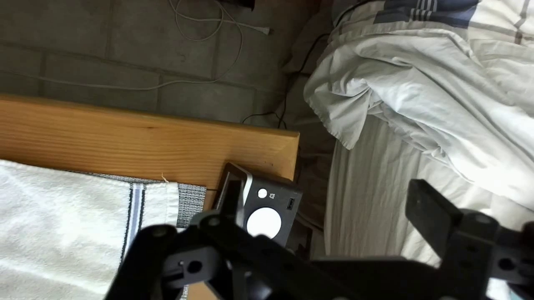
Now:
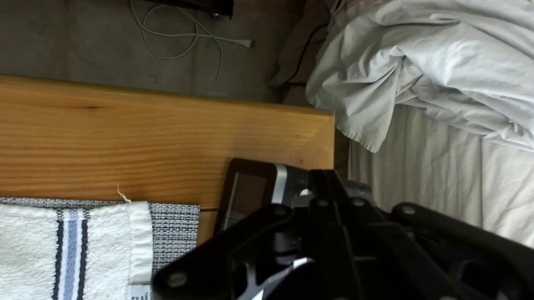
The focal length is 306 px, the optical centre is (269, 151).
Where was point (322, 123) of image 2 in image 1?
[288, 141]
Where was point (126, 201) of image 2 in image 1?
[165, 181]
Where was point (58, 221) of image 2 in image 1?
[130, 189]
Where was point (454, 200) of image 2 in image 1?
[396, 194]
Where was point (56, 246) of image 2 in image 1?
[129, 201]
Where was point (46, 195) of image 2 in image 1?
[124, 174]
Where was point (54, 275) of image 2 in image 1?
[127, 216]
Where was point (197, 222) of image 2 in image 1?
[204, 196]
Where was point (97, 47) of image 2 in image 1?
[137, 27]
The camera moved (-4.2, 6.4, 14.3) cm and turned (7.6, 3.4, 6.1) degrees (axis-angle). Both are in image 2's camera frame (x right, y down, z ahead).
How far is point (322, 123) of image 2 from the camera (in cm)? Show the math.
In image 1: (288, 141)
Lens distortion: small
Corrected for the turn = (288, 141) rotated by (-7.6, -3.4, -6.1) degrees = (271, 181)
Parallax in y = 181 − 123 = 58 px
Pixels from centre = 181 − 151 = 30 px
Depth = (focal length × move down − pixels from centre × move ahead) ÷ parallax = (306 × 6.4 − 30 × 14.3) ÷ 58 = (1958.4 − 429) ÷ 58 = 1529.4 ÷ 58 = 26.4 cm
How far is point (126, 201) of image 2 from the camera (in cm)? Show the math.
In image 1: (165, 181)
Lens distortion: small
Corrected for the turn = (165, 181) rotated by (-7.6, -3.4, -6.1) degrees = (148, 236)
Parallax in y = 236 − 201 = 35 px
Pixels from centre = 236 − 151 = 85 px
Depth = (focal length × move down − pixels from centre × move ahead) ÷ parallax = (306 × 6.4 − 85 × 14.3) ÷ 35 = (1958.4 − 1215.5) ÷ 35 = 742.9 ÷ 35 = 21.2 cm
